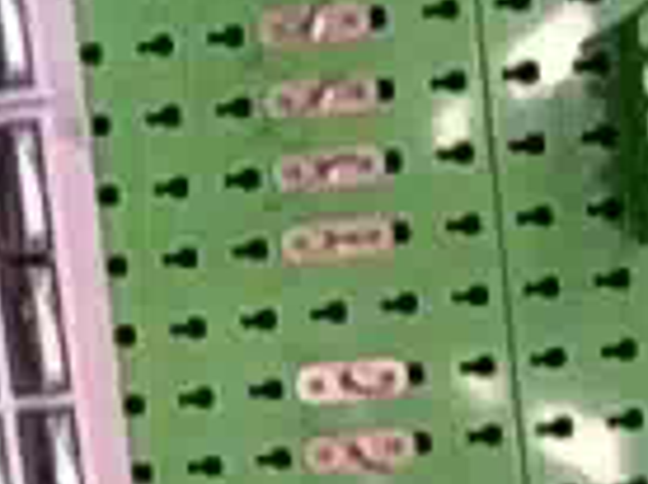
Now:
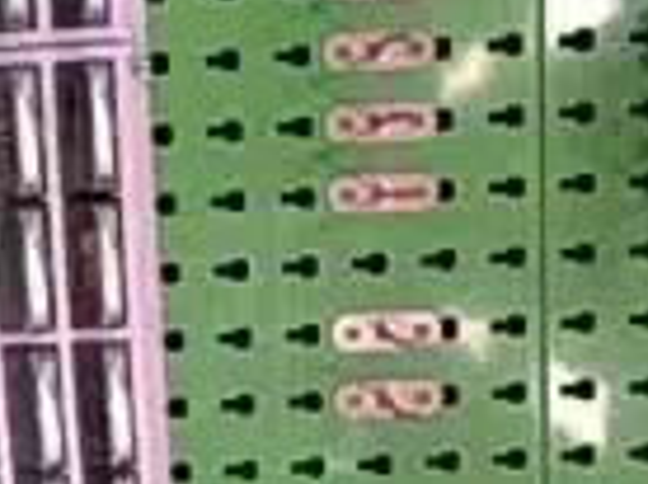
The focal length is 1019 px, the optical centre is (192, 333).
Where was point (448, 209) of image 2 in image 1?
[404, 251]
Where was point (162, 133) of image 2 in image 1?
[107, 194]
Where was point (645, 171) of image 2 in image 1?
[602, 199]
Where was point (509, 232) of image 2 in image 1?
[470, 270]
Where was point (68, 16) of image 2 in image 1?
out of view
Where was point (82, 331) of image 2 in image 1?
[24, 399]
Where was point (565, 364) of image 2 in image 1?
[540, 402]
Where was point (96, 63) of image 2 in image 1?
[21, 125]
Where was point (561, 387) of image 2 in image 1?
[537, 426]
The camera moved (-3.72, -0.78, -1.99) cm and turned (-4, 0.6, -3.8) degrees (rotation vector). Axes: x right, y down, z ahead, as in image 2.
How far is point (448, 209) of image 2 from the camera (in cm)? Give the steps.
In image 1: (404, 251)
Lens distortion: small
With the camera's turn undone = (404, 251) rotated by (4, -0.6, 3.8) degrees = (402, 193)
Shift in x = 402 − 448 = -46 px
Pixels from centre = 402 − 192 = 210 px
Depth = (focal length × move right − pixels from centre × move ahead) / shift = (1019 × (-3.72) − 210 × (-1.99)) / (-46) = (-3790.68 − (-417.9)) / (-46) = -3372.78 / (-46) = 73.3 cm
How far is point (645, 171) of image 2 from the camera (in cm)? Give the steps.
In image 1: (602, 199)
Lens distortion: small
With the camera's turn undone = (602, 199) rotated by (4, -0.6, 3.8) degrees = (604, 154)
Shift in x = 604 − 645 = -41 px
Pixels from centre = 604 − 192 = 412 px
Depth = (focal length × move right − pixels from centre × move ahead) / shift = (1019 × (-3.72) − 412 × (-1.99)) / (-41) = (-3790.68 − (-819.88)) / (-41) = -2970.8 / (-41) = 72.5 cm
